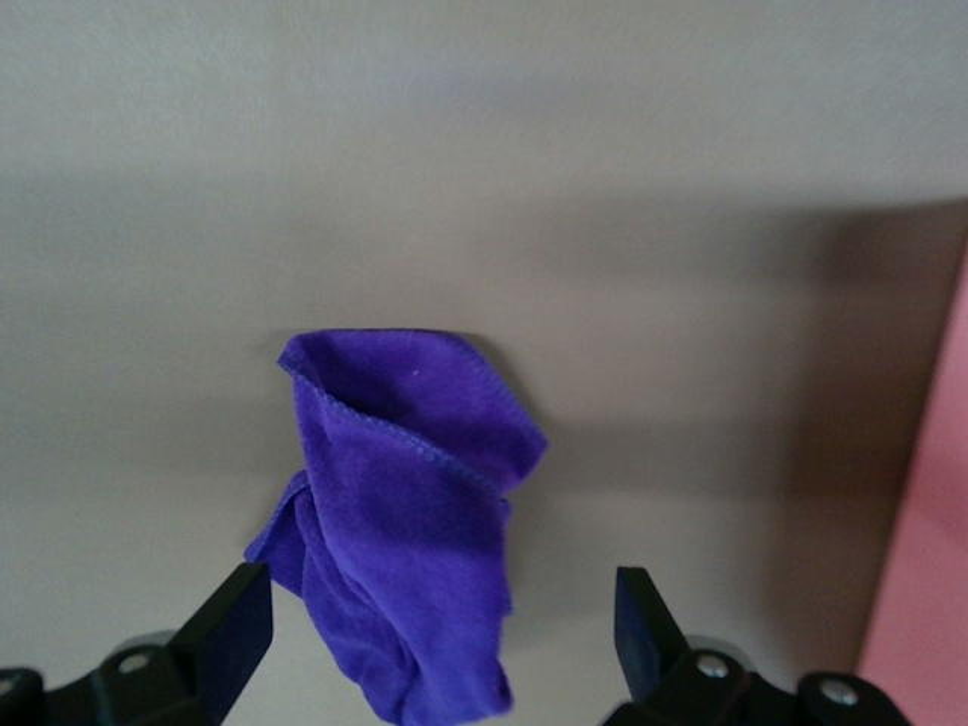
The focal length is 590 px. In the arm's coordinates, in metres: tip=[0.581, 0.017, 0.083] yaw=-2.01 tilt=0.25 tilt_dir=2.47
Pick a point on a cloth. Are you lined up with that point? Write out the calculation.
Cloth: at (410, 516)
Spot straight below the gripper: (458, 517)
Offset right in the picture ≈ -0.016 m
Offset up in the picture ≈ -0.001 m
Picture right, in the arm's axes = (cos(yaw), sin(yaw)) = (cos(-2.01), sin(-2.01)) = (-0.425, -0.905)
Picture up, in the arm's axes = (-sin(yaw), cos(yaw)) = (0.905, -0.425)
Move = offset right × picture right + offset up × picture up = -0.016 × (-0.425, -0.905) + (-0.001) × (0.905, -0.425) = (0.006, 0.015) m
Goal = tip + move = (0.581, 0.017) + (0.006, 0.015) = (0.587, 0.032) m
Distance to move = √(0.006² + 0.015²) = 0.016 m
Lined up (within 0.02 m)? 0.016 < 0.02, so yes
